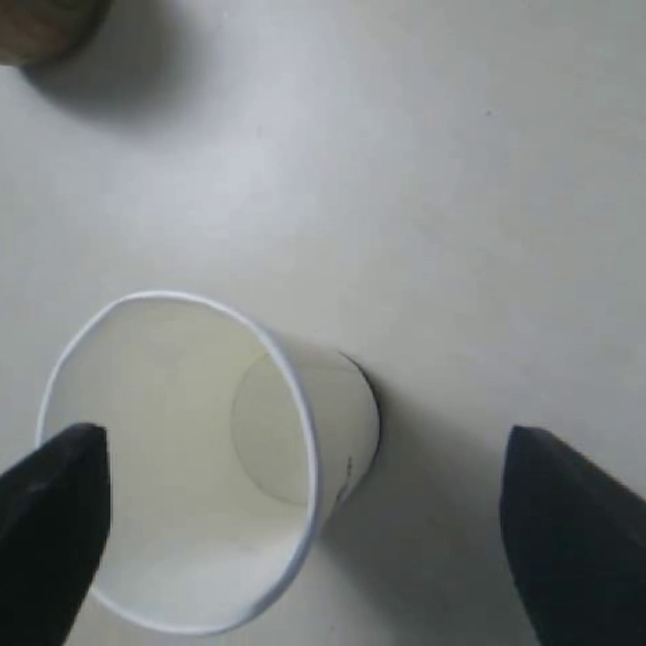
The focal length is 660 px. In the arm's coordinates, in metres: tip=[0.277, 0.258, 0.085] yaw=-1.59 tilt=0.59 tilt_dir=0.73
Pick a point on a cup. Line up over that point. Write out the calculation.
Cup: pixel (241, 424)
Where the gripper would land: (347, 455)
Gap right in the image ≈ -0.065 m
Gap up in the image ≈ -0.006 m (measured parallel to the ground, though from here the point appears above the landing spot)
Image right, in the arm's axes = (cos(yaw), sin(yaw)) = (cos(-1.59), sin(-1.59)) = (-0.019, -1.000)
Image up, in the arm's axes = (-sin(yaw), cos(yaw)) = (1.000, -0.019)
Move = gap right × image right + gap up × image up = -0.065 × (-0.019, -1.000) + (-0.006) × (1.000, -0.019) = (-0.005, 0.065) m
New position = tip + move = (0.277, 0.258) + (-0.005, 0.065) = (0.272, 0.323) m
Length of the move = √((-0.005)² + 0.065²) = 0.065 m
Already lined up (within 0.02 m)? 0.065 ≥ 0.02, so no
